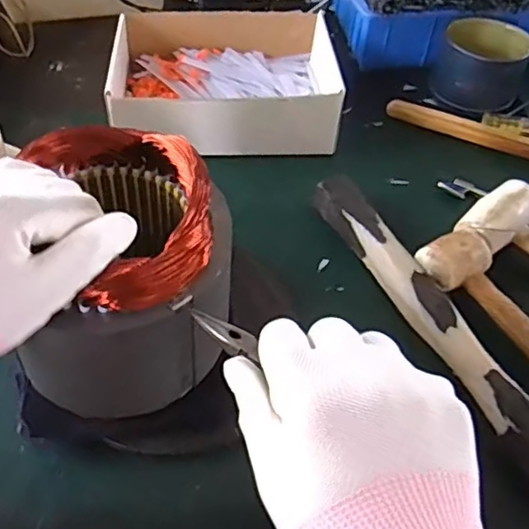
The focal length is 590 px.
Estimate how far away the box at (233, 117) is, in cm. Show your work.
Opposite edges: (104, 86), (345, 86)
Real span ≈ 27.4 cm
Apparent span = 345 − 104 = 241 px
Depth = focal length × real span ÷ apparent span = 590 × 27.4 ÷ 241 = 67.1 cm
